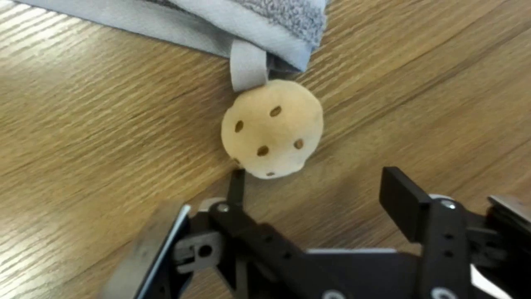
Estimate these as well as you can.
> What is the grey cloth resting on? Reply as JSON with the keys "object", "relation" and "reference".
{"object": "grey cloth", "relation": "on", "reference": "wooden surface"}
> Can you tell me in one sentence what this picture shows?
A black gripper is held over a wood-grain surface where a pale, round object with dark spots lies beside a folded grey cloth.
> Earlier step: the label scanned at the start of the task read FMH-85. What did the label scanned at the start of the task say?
It read FMH-85.
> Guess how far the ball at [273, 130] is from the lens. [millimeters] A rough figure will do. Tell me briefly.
Roughly 144 millimetres from the viewpoint.
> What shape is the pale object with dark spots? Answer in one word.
Round
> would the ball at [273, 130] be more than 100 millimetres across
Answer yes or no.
no
